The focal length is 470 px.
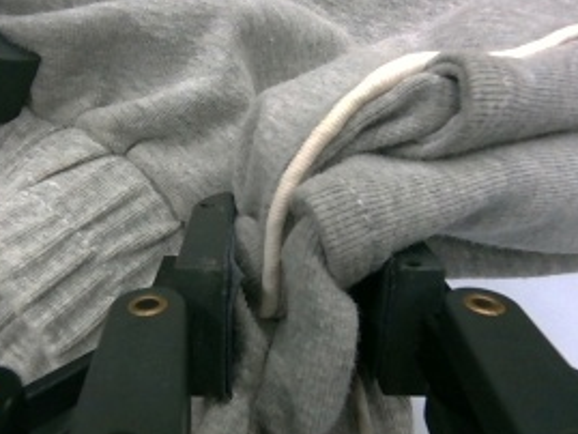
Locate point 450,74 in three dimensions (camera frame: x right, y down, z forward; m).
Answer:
(0.025, -0.023, 0.076)

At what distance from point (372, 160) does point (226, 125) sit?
3.3cm

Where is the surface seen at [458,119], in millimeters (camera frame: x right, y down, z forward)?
(26, -15, 75)

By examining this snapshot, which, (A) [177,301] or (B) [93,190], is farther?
(B) [93,190]

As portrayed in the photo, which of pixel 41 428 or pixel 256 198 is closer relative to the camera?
pixel 41 428

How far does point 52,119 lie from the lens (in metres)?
0.094

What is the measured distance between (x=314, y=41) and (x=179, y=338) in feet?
0.212

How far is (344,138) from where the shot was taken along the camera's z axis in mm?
76

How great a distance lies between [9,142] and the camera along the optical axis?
0.300 feet

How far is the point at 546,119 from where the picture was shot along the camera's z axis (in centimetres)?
7.9

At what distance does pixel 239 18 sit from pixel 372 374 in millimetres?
73

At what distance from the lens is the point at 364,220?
71 mm

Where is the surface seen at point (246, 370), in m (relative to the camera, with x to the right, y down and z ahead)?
(-0.008, 0.027, 0.081)

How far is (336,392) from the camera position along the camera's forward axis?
74mm

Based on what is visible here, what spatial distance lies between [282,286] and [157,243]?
1.22 inches

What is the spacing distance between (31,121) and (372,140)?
0.227 ft

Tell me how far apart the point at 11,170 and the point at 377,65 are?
0.075 m

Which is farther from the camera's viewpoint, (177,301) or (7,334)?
(7,334)

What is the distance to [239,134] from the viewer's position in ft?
0.296

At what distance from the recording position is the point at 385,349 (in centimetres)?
7.9

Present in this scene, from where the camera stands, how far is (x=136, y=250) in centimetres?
9.5
